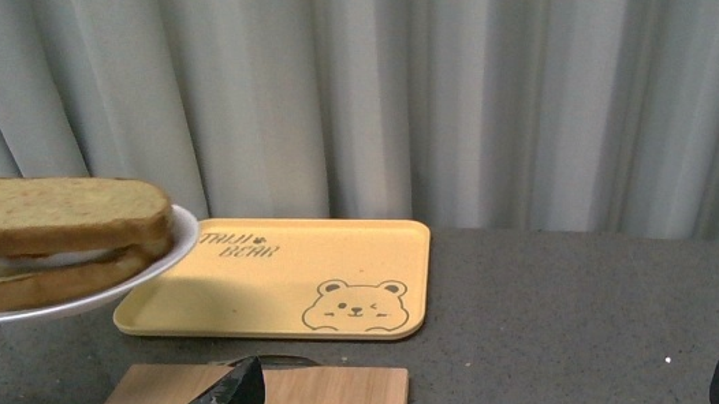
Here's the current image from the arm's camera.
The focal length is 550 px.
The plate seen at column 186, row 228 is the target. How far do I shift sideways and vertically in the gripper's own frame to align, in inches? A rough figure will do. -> left by 8 and down by 5
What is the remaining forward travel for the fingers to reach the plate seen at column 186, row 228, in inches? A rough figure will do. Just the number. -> 12
